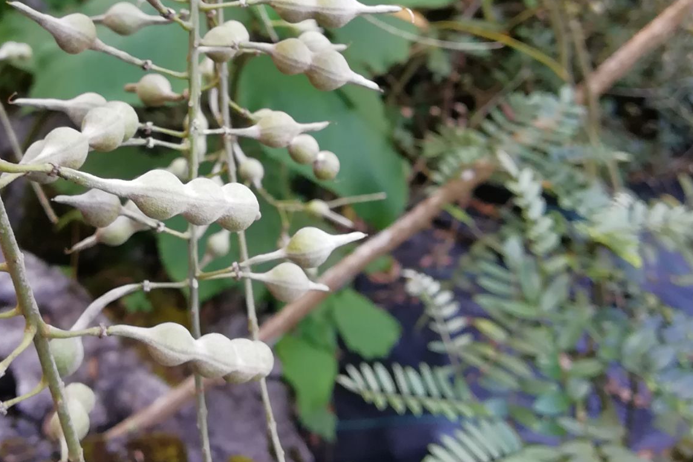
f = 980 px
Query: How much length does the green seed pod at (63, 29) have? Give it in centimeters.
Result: Around 2 cm long.
